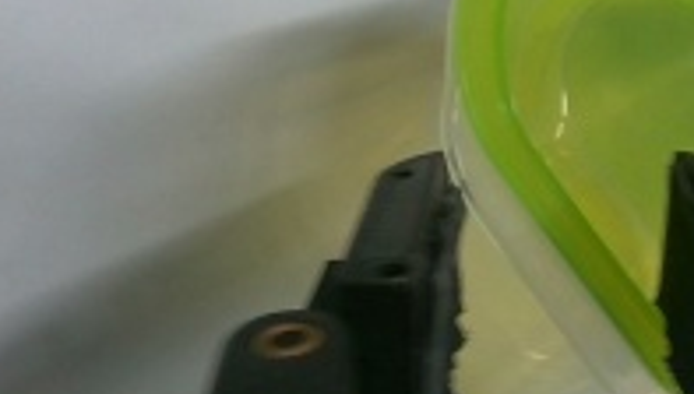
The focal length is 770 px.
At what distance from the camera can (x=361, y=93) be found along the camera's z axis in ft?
0.584

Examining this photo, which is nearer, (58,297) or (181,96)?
(58,297)

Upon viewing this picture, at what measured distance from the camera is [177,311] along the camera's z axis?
140 millimetres

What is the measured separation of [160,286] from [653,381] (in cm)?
8.7

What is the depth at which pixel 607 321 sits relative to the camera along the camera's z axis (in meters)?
0.087

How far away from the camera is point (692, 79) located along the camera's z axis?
5.55 inches

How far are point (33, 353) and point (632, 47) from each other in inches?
4.46

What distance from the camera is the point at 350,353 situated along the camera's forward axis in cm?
7.1

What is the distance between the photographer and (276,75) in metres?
0.171

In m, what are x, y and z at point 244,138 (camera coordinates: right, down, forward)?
(-0.020, -0.012, 0.161)

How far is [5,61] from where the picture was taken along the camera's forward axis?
0.488 ft

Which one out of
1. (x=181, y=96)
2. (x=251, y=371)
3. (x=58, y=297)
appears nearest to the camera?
(x=251, y=371)

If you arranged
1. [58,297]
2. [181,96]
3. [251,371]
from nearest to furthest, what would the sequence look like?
[251,371] → [58,297] → [181,96]

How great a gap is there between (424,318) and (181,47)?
0.105 m

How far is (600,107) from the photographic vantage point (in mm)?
126

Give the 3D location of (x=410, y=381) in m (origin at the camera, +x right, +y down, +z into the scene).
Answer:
(0.007, 0.019, 0.077)

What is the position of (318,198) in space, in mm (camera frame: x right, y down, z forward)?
(-5, 0, 161)

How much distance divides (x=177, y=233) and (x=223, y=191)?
13 mm

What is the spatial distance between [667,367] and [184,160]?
9.9cm

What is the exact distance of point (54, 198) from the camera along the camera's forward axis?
0.141m

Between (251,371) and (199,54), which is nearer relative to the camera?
(251,371)

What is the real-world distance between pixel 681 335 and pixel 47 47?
124 millimetres

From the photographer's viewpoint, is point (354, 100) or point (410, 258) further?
point (354, 100)
